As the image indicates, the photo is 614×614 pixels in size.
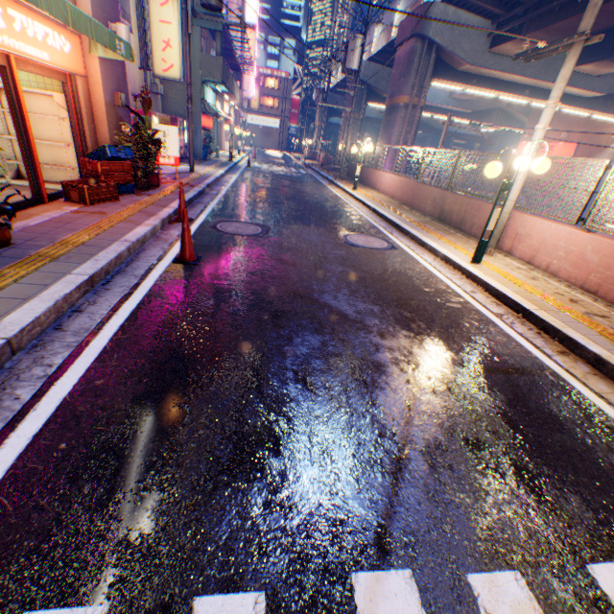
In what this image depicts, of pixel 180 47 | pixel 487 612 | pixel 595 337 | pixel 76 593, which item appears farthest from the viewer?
pixel 180 47

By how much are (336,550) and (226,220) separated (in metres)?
7.49

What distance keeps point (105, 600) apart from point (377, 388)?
7.64 feet

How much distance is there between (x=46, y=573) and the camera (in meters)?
1.48

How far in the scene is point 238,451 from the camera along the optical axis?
219 centimetres

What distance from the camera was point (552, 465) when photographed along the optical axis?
8.07ft

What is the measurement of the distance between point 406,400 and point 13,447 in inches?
117

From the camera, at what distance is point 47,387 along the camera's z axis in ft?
8.07

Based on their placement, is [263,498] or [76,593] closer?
[76,593]

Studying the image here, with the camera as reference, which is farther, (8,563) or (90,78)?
(90,78)

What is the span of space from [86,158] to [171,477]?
834 cm

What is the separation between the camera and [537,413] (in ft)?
9.83

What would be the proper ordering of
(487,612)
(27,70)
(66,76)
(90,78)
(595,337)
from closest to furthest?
(487,612)
(595,337)
(27,70)
(66,76)
(90,78)

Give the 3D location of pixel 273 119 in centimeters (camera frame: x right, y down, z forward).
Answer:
(-631, -3578, 5856)

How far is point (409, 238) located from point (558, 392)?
20.3 ft

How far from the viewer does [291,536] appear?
1.76 meters

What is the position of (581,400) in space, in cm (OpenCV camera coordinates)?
(293, 100, 327)

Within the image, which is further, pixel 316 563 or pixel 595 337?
pixel 595 337

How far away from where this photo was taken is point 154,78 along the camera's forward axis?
14.6 metres

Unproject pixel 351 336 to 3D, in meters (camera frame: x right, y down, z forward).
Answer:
(0.55, 0.36, 3.77)

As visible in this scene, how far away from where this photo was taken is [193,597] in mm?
1479

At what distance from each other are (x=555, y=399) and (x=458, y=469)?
175 centimetres

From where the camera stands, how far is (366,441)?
2418 mm
